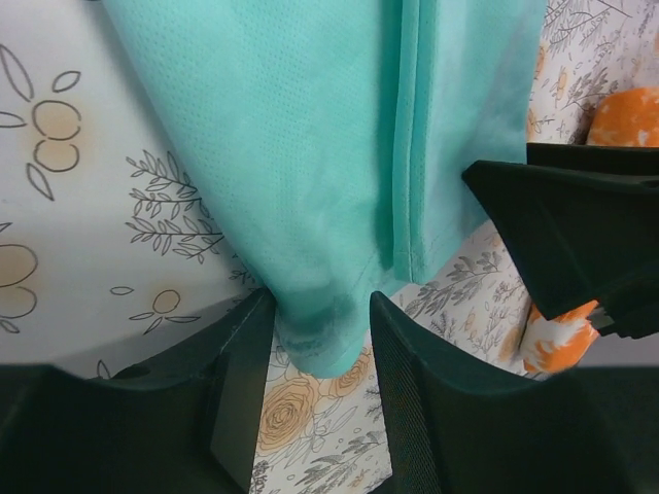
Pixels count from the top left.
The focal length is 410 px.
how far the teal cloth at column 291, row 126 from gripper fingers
About 6.2 centimeters.

